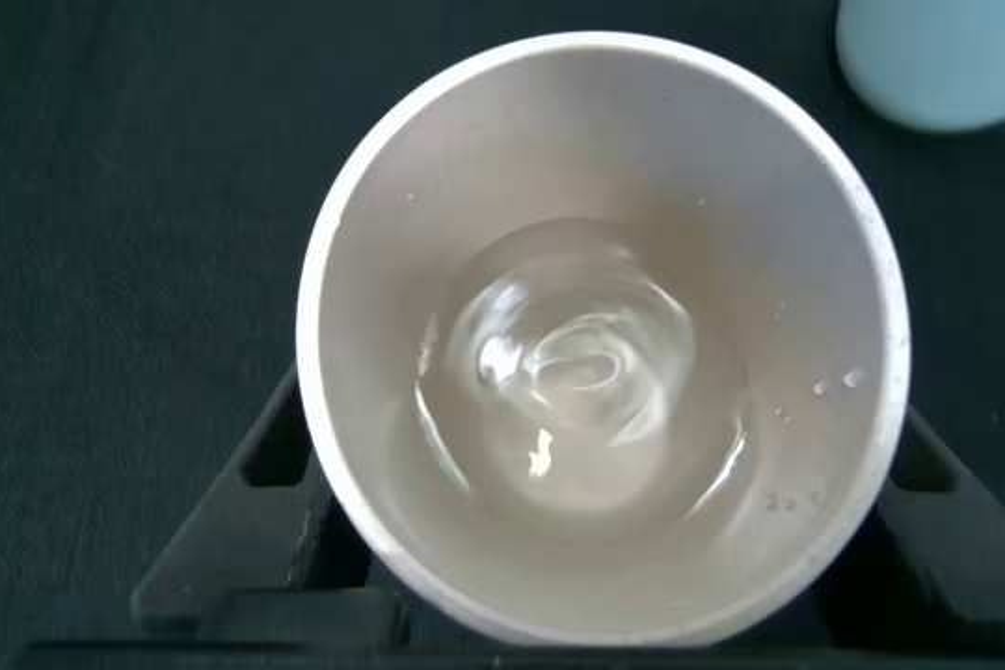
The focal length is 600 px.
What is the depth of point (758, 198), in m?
0.09
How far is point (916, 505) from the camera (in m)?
0.08
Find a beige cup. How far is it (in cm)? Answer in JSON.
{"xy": [605, 127], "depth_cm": 9.5}
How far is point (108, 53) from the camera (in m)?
0.22
